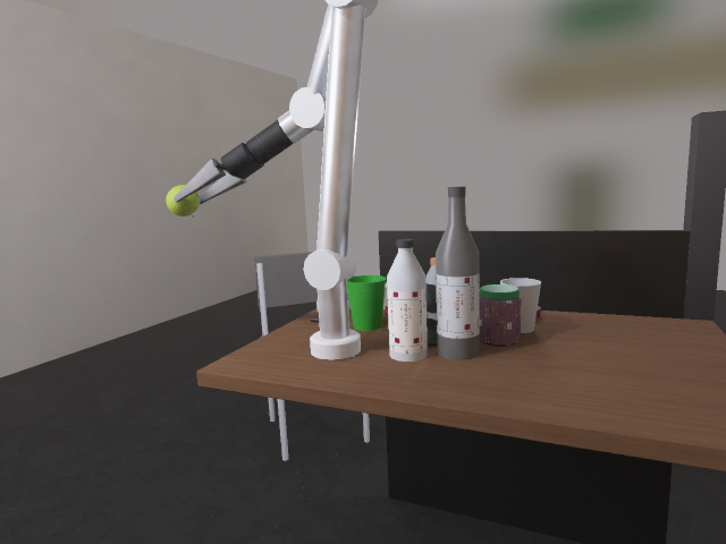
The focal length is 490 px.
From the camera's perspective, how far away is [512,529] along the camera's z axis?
165.0 cm

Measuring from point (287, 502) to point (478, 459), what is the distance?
741mm

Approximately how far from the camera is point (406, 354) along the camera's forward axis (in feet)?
2.821

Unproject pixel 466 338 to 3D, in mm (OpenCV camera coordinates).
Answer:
(182, 116, 850)

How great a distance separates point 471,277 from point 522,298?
0.624 ft

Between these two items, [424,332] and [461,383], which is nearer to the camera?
[461,383]

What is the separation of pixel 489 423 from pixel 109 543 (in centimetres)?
162.8

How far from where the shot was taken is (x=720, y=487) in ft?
5.954

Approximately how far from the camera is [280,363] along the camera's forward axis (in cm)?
88.3

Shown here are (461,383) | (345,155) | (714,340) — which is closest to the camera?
(461,383)

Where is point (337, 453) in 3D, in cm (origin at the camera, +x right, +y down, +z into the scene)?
(-11.3, 80.9, 216.1)

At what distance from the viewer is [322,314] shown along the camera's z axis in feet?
2.923

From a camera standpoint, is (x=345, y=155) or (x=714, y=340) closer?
(x=345, y=155)

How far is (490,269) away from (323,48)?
0.923 m

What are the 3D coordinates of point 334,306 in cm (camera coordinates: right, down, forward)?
(-5.2, 6.3, 88.0)

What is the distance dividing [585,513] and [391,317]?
118.1 centimetres

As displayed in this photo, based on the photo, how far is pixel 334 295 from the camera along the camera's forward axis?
2.876 feet

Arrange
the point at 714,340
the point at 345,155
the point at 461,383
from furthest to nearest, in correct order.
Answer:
the point at 714,340, the point at 345,155, the point at 461,383

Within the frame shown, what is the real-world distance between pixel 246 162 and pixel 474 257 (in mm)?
460

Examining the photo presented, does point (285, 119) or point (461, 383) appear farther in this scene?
point (285, 119)

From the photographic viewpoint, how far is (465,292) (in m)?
0.835

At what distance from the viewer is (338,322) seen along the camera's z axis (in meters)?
0.887

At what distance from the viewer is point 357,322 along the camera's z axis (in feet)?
3.449
